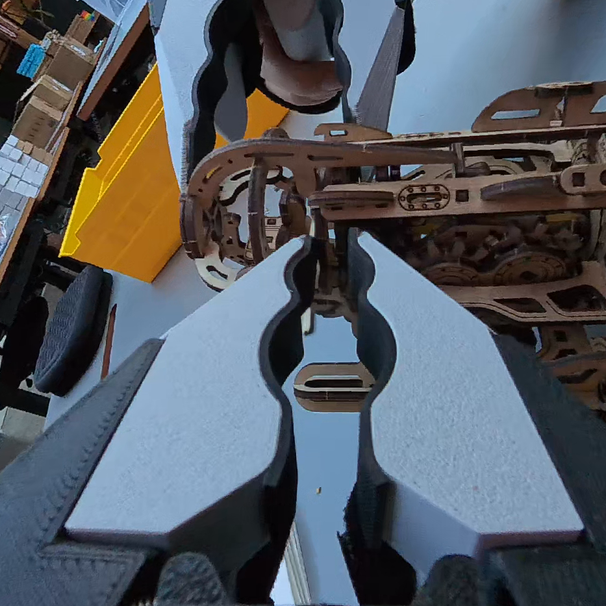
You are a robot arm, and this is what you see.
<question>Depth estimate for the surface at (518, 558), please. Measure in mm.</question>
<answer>61mm.</answer>
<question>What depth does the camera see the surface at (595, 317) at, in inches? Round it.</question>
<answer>5in.</answer>
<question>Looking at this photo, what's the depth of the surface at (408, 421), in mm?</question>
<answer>79mm.</answer>
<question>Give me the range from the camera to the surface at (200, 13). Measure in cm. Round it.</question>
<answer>19cm.</answer>
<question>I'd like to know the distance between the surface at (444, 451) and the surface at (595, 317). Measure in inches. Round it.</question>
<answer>3in.</answer>
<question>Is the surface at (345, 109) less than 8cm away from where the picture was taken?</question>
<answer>No.</answer>
